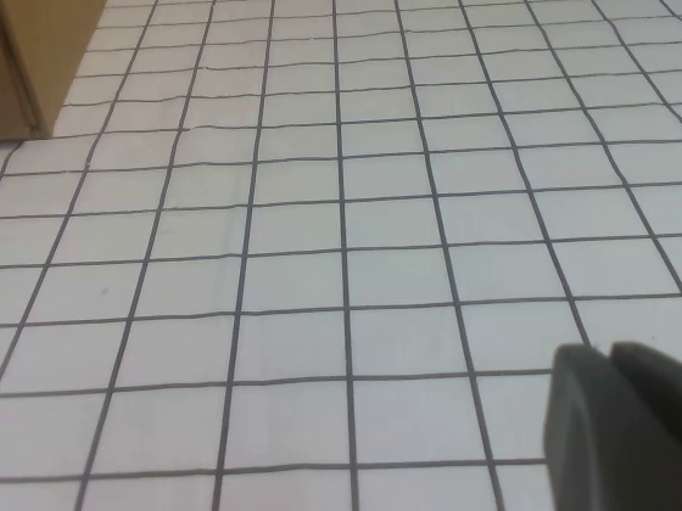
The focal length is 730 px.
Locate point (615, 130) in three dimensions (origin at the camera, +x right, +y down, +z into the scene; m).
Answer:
(0.154, -0.070, 0.420)

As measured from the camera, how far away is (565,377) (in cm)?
10.9

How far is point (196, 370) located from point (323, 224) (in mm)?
106

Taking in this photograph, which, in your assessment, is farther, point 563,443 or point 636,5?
point 636,5

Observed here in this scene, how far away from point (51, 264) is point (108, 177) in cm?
7.4

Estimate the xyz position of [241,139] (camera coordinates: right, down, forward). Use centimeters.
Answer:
(-5.9, -6.9, 43.4)

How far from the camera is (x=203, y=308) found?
32.7 cm

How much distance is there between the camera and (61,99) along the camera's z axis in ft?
1.551

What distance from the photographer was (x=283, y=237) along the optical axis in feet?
1.190

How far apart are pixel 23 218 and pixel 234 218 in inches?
4.40

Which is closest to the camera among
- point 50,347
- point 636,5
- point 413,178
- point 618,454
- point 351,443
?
point 618,454

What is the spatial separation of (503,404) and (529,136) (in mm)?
192

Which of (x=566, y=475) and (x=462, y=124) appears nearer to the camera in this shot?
(x=566, y=475)

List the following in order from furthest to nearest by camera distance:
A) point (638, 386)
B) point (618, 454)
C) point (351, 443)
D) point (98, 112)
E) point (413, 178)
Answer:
1. point (98, 112)
2. point (413, 178)
3. point (351, 443)
4. point (638, 386)
5. point (618, 454)

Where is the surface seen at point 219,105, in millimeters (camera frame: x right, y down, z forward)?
(-77, -96, 466)

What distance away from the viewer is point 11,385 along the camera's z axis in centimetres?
29.9

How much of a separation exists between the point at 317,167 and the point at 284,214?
45 millimetres

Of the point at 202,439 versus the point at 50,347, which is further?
the point at 50,347

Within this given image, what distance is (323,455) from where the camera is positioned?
0.267 meters

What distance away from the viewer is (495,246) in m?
0.350

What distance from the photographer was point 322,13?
0.563 metres

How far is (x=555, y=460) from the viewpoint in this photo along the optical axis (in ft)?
0.369

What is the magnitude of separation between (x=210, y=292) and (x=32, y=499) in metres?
0.114
